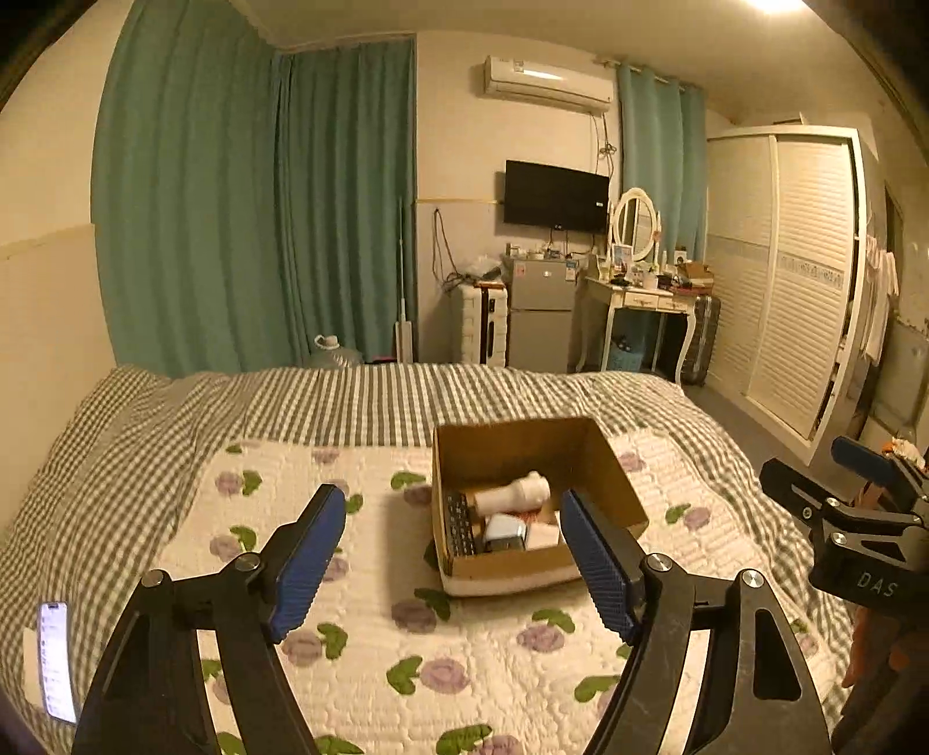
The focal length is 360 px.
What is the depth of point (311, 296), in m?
2.091
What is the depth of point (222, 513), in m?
0.387
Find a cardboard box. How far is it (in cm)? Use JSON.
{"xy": [472, 457], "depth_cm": 47.0}
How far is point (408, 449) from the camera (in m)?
0.532
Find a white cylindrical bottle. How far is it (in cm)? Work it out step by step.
Position in the image: (524, 493)
Opposite edges: (476, 512), (548, 484)
Apparent size = √((548 − 476)² + (512 − 484)²) = 77 px
True size ≈ 9.8 cm
Depth = focal length × true size ÷ apparent size = 360 × 9.8 ÷ 77 = 45.8 cm
